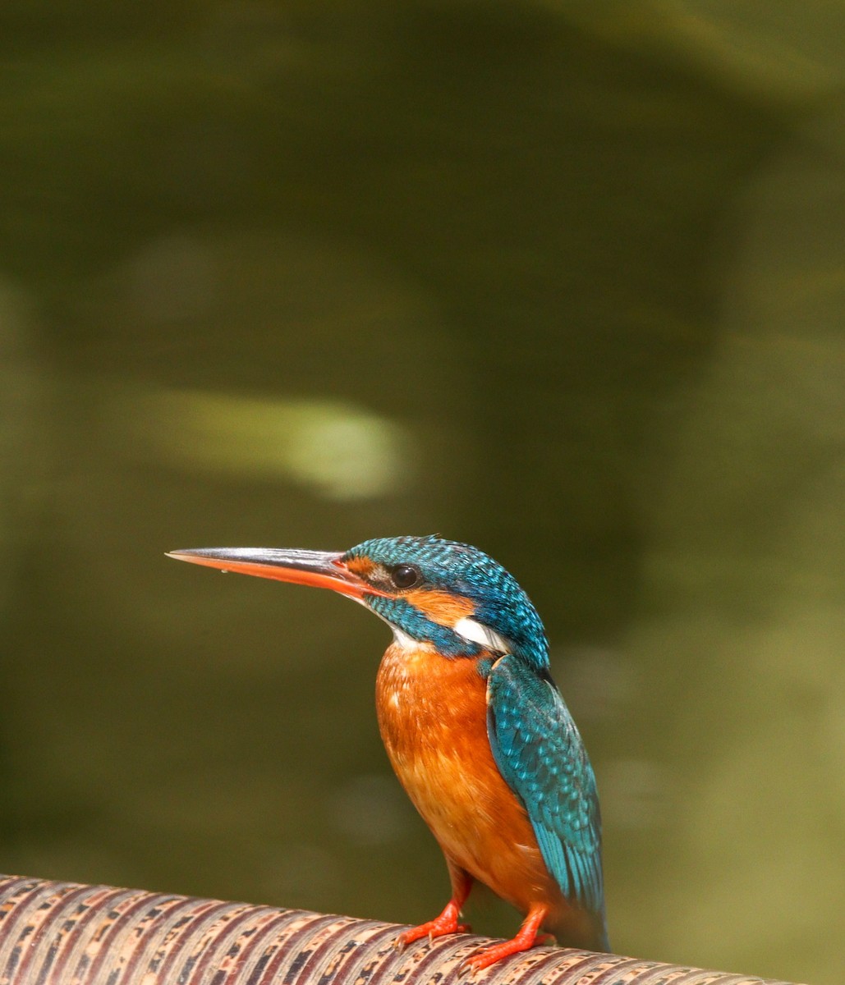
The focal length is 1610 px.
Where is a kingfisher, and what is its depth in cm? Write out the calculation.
Location: (470, 728)
Edge pixels: (366, 542), (591, 950)
Apparent size = √((591 - 366)² + (950 - 542)²) = 466 px
True size ≈ 10.8 cm
Distance = focal length · true size / apparent size = 1610 · 10.8 / 466 = 37.3 cm
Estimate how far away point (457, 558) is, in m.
0.38
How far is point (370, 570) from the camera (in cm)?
37.8
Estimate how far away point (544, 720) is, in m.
0.37
